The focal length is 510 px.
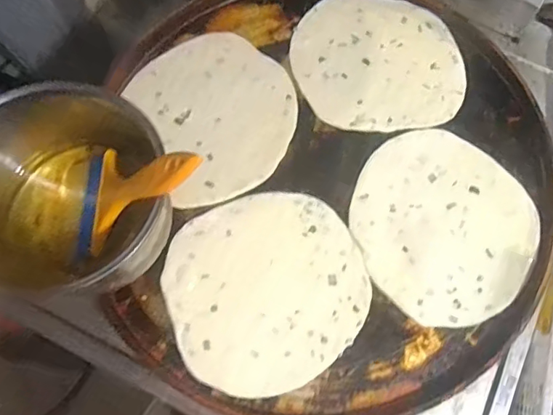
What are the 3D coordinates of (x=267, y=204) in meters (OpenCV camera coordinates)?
(-0.010, -0.004, 0.624)

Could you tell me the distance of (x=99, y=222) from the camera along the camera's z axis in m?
0.423

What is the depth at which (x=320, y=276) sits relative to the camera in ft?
1.958

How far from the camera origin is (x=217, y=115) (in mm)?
654

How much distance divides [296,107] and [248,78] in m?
0.073

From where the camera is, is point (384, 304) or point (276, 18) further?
point (276, 18)

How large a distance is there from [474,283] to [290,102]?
1.036 feet

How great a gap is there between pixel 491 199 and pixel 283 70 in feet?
1.018

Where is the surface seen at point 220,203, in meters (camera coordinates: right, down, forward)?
(-0.065, -0.005, 0.624)

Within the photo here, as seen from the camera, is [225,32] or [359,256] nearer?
[359,256]

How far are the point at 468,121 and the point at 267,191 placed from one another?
0.277 metres

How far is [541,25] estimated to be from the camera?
691 millimetres

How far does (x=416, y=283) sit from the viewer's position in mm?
586

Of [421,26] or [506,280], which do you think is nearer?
[506,280]

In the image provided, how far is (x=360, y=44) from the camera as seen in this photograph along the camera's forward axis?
66.9 centimetres

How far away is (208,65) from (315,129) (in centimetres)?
16.3

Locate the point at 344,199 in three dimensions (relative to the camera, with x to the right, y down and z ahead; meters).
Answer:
(0.084, -0.010, 0.623)

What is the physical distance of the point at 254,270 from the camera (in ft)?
1.979

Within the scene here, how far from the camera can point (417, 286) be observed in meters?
0.585

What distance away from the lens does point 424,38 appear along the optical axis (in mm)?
661

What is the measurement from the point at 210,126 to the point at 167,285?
0.654ft
